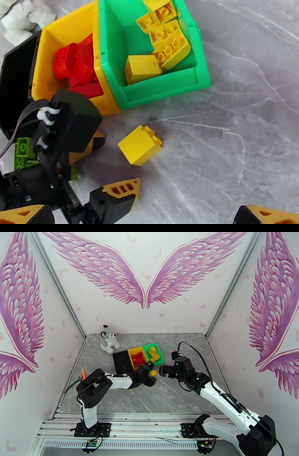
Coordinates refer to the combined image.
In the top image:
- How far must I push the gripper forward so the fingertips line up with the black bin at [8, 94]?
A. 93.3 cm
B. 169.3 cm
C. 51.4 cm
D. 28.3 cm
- D
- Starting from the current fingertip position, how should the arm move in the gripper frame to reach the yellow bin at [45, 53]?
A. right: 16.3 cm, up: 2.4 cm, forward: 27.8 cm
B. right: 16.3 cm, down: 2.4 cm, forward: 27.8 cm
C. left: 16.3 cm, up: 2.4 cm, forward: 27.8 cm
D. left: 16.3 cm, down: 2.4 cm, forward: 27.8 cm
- C
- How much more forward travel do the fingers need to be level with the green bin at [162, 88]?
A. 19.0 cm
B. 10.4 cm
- A
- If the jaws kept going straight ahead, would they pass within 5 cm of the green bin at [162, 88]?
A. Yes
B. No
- A
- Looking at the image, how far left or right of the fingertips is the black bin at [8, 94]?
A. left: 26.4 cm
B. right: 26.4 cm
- A
